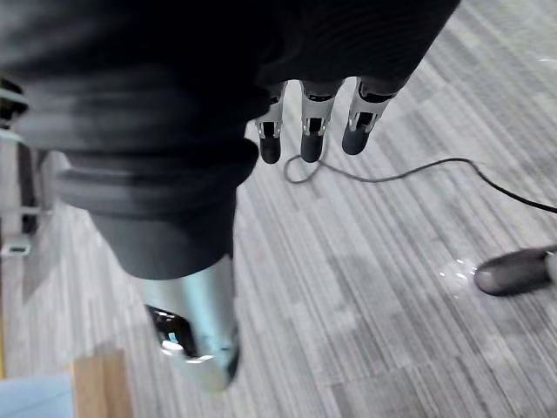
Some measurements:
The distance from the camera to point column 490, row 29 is 62 cm.
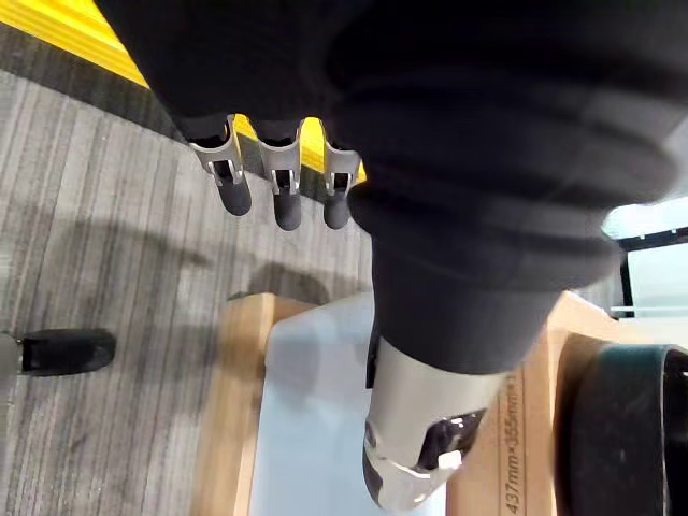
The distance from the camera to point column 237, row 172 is 15 cm.
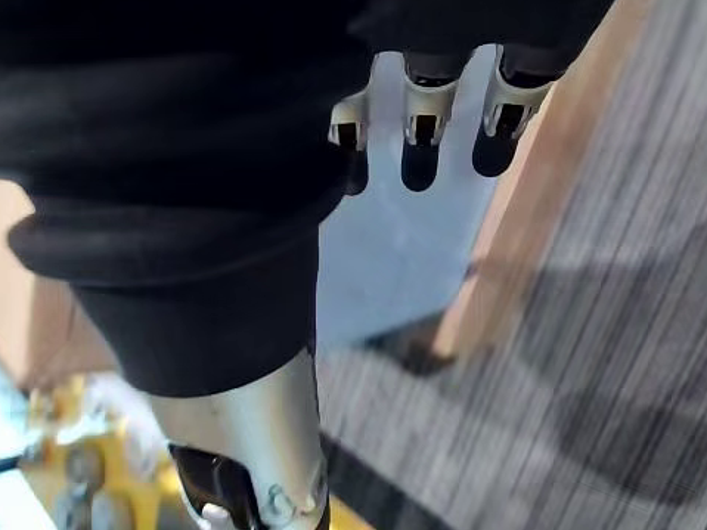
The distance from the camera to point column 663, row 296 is 53 cm.
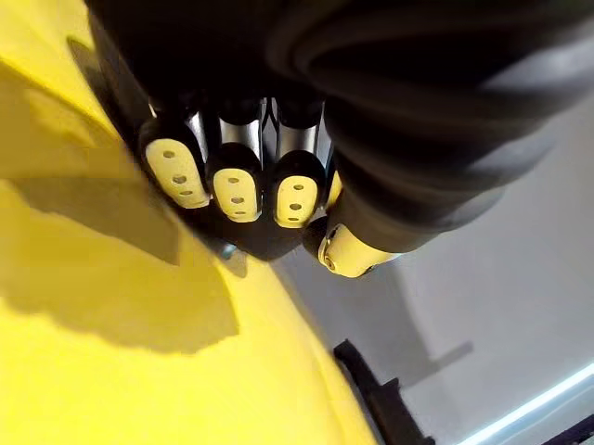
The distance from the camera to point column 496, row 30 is 4 cm.
